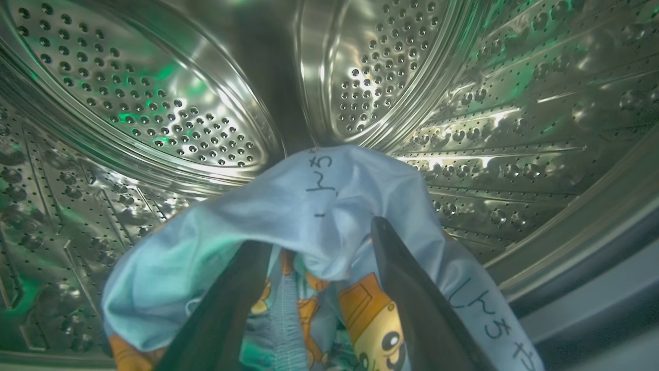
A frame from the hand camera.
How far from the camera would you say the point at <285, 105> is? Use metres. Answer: 0.321 m
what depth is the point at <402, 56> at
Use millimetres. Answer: 313 mm
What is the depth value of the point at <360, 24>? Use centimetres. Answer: 28.4 cm
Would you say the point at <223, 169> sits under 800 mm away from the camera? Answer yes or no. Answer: Yes
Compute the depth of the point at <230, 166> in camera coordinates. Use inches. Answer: 13.7 in
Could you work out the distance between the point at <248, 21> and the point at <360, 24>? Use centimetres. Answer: 12.3 cm
